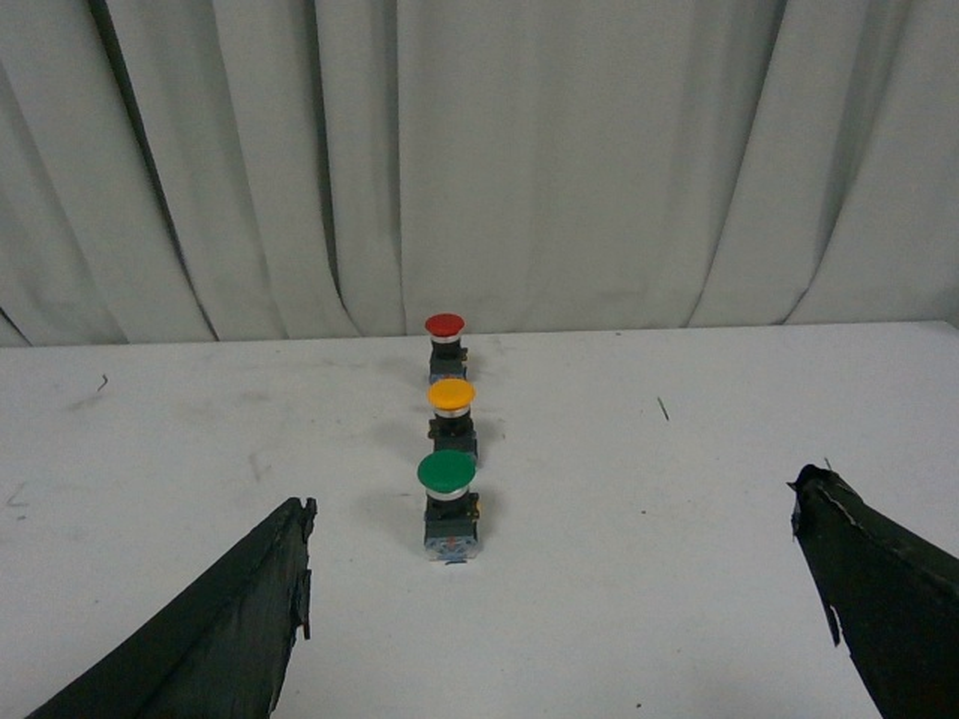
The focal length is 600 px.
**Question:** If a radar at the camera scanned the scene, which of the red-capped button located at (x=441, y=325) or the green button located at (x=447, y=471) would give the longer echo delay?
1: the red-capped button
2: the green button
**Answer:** 1

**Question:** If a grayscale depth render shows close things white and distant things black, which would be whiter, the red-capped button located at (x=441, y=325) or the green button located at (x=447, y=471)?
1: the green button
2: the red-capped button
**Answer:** 1

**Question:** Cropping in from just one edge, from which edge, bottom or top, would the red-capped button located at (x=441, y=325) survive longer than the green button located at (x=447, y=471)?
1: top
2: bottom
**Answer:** 2

